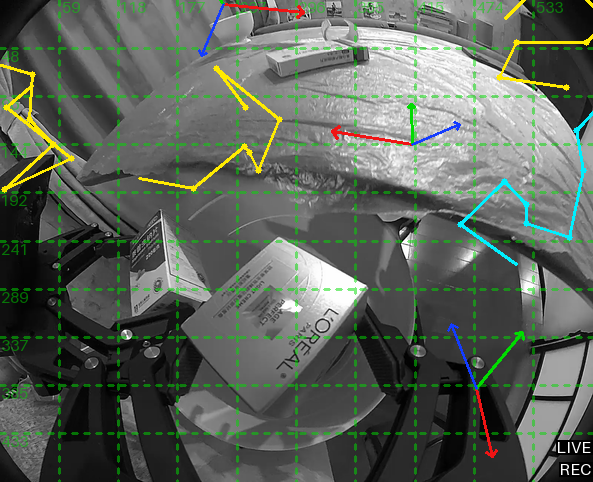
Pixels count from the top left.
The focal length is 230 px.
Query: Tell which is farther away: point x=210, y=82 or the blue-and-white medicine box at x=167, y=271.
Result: point x=210, y=82
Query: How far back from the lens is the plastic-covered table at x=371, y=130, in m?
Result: 0.096
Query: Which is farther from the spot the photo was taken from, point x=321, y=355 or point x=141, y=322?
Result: point x=141, y=322
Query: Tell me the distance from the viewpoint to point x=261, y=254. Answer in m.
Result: 0.087
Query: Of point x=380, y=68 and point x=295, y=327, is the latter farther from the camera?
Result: no
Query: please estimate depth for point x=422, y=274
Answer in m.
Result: 0.806
